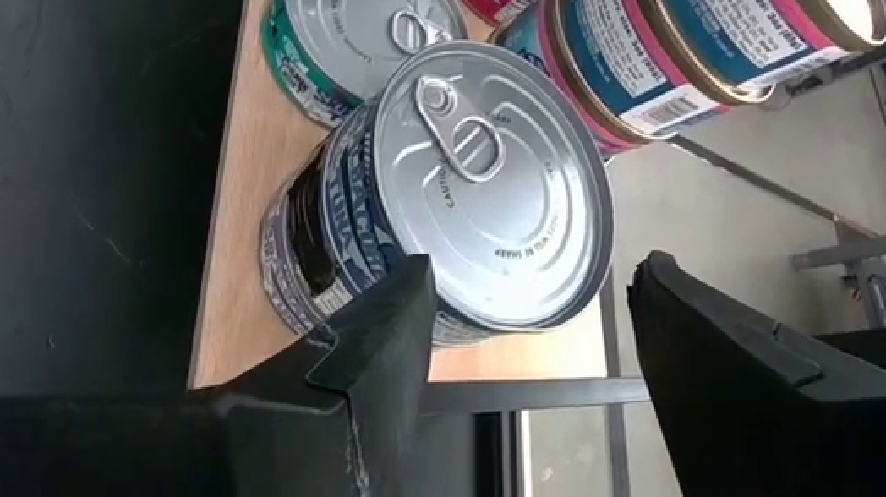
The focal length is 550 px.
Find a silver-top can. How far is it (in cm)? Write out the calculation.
Position in the image: (487, 161)
Edge pixels: (398, 71), (587, 301)
Apparent span = sqrt((587 - 398)**2 + (301 - 71)**2) = 298 px
Real span ~ 8.4 cm
Distance from the camera = focal length * real span / apparent span = 550 * 8.4 / 298 = 15.5 cm
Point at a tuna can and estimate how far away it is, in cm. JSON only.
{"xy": [364, 7], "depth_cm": 22.6}
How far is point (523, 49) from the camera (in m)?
0.231
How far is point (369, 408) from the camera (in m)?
0.064
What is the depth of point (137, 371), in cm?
28.4
